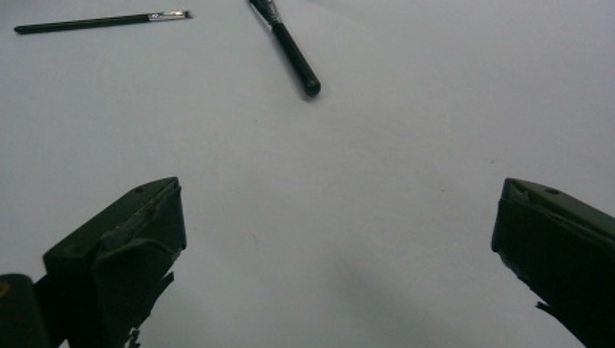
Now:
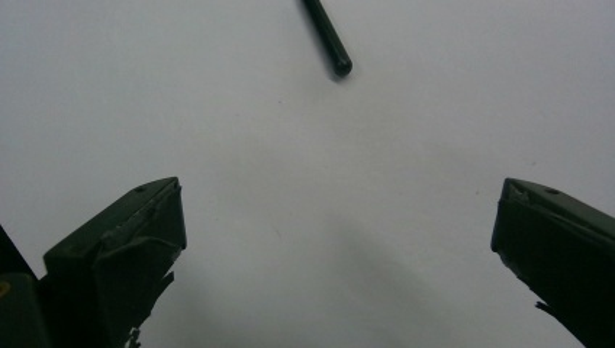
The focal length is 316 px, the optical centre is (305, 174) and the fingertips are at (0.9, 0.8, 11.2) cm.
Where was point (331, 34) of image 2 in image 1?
[300, 59]
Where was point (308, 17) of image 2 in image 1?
[280, 49]
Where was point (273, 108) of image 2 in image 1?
[249, 126]
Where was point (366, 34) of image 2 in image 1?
[333, 60]
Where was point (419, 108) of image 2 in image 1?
[385, 120]
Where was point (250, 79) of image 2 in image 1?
[228, 102]
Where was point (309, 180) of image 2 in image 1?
[285, 188]
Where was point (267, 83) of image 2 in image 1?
[244, 105]
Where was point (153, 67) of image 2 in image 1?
[138, 96]
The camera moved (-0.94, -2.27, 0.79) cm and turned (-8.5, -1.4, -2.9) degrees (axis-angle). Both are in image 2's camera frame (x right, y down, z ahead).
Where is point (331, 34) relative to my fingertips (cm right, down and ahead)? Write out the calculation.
Match in image 1: (300, 59)
Lens distortion: small
Corrected for the turn = (300, 59) rotated by (8.5, 1.4, 2.9) degrees = (315, 3)
Shift in y = 3 - 34 = -31 px
Pixels from centre = 3 - 174 = -171 px
Depth = (focal length * move down - pixels from centre * move ahead) / shift = (316 * (-2.27) - (-171) * 0.79) / (-31) = (-717.32 - (-135.09)) / (-31) = -582.23 / (-31) = 18.8 cm
Right of the camera = (x - centre x) * depth / focal length = (331 - 305) * 18.8 / 316 = 1.5 cm
Down from the camera = (y - centre y) * depth / focal length = (34 - 174) * 18.8 / 316 = -8.3 cm
Offset = (right, down, depth) - fingertips = (1.5, -8.3, 18.8) - (0.9, 0.8, 11.2) = (0.6, -9.1, 7.6) cm
Is that point where the fingertips would close? no
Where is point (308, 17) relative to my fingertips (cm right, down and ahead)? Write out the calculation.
Match in image 1: (280, 49)
Lens distortion: small
Corrected for the turn = (280, 49) rotated by (8.5, 1.4, 2.9) degrees = (294, -10)
Shift in y = -10 - 17 = -27 px
Pixels from centre = -10 - 174 = -184 px
Depth = (focal length * move down - pixels from centre * move ahead) / shift = (316 * (-2.27) - (-184) * 0.79) / (-27) = (-717.32 - (-145.36)) / (-27) = -571.96 / (-27) = 21.2 cm
Right of the camera = (x - centre x) * depth / focal length = (308 - 305) * 21.2 / 316 = 0.2 cm
Down from the camera = (y - centre y) * depth / focal length = (17 - 174) * 21.2 / 316 = -10.5 cm
Offset = (right, down, depth) - fingertips = (0.2, -10.5, 21.2) - (0.9, 0.8, 11.2) = (-0.7, -11.3, 10.0) cm
Is that point where the fingertips would close? no
